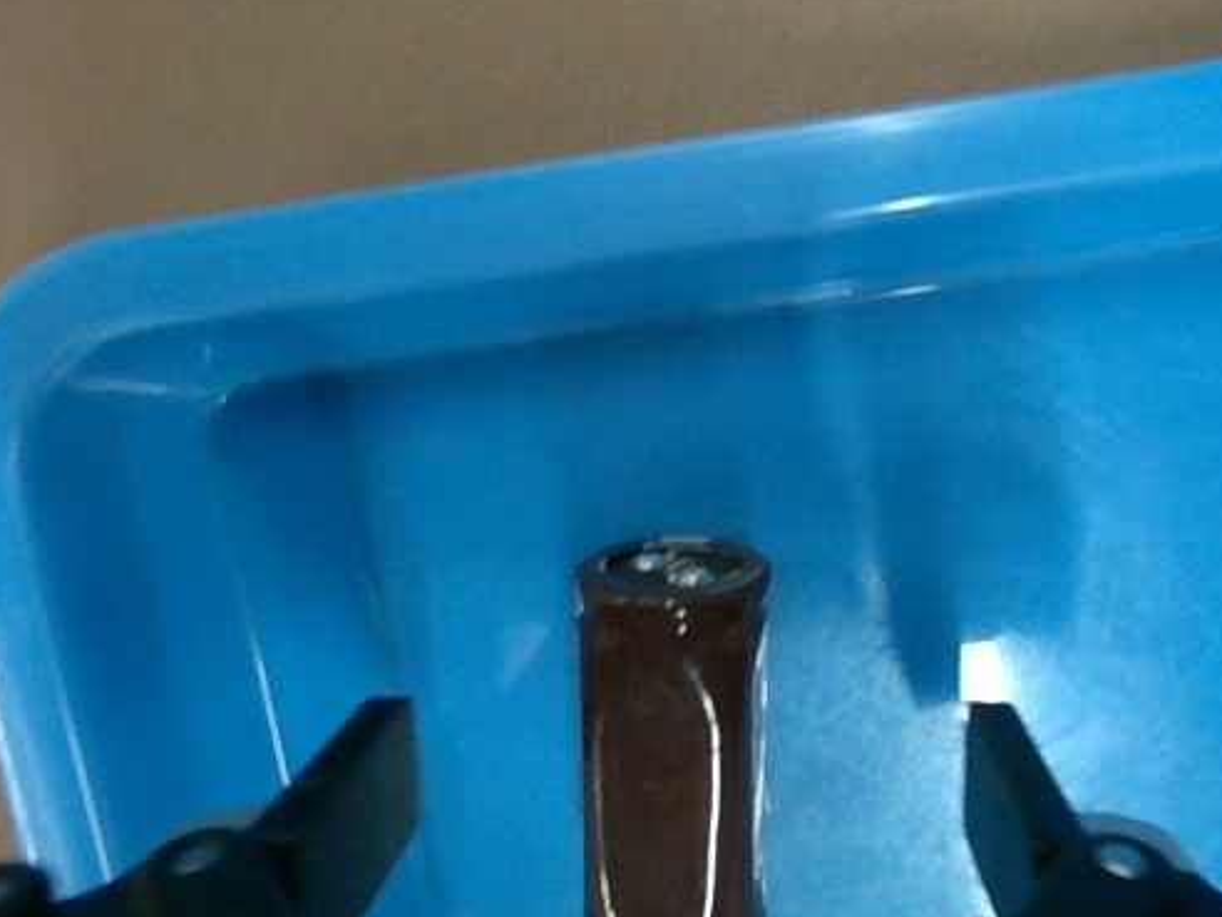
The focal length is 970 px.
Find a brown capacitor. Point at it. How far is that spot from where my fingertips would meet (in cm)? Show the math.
Where the fingertips would meet: at (690, 757), depth ~ 16.4 cm
Brown capacitor: at (676, 746), depth ~ 14.0 cm
Forward = object depth - fingertip depth = 14.0 - 16.4 = -2.4 cm
Right of the fingertips ~ 0.0 cm
Down from the fingertips ~ -1.1 cm
Distance = sqrt(forward**2 + right**2 + down**2) = sqrt((-2.4)**2 + 0.0**2 + (-1.1)**2) = 2.6 cm
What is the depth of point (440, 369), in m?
0.158
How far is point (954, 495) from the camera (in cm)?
15.9
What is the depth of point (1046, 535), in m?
0.160
